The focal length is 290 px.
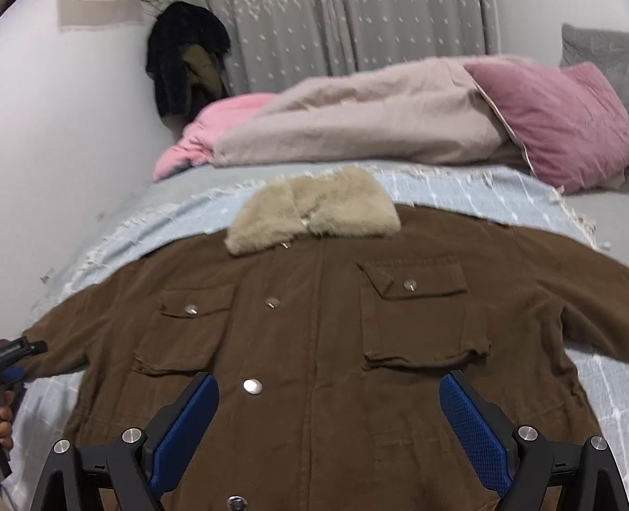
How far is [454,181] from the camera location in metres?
0.525

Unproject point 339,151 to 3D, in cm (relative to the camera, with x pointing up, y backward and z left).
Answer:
(25.6, -67.3, -5.8)

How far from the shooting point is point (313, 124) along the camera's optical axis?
2.290 ft

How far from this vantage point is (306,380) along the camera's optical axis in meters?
0.226

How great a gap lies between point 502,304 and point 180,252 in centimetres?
43.1

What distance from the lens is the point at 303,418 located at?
0.196 meters

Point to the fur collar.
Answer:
(312, 213)

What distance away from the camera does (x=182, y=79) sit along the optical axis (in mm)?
1612

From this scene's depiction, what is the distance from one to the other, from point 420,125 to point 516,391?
1.963ft

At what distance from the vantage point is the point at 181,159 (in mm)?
918

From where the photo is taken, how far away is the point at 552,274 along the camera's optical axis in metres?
0.260

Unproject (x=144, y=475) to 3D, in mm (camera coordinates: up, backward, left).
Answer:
(-54, -48, 45)

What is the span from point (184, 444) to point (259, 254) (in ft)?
1.086

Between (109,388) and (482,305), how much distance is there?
0.414 m

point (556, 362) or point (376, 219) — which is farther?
point (376, 219)

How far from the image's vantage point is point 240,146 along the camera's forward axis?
0.809 m

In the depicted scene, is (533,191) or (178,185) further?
(178,185)

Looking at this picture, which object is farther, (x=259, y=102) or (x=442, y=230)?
(x=259, y=102)
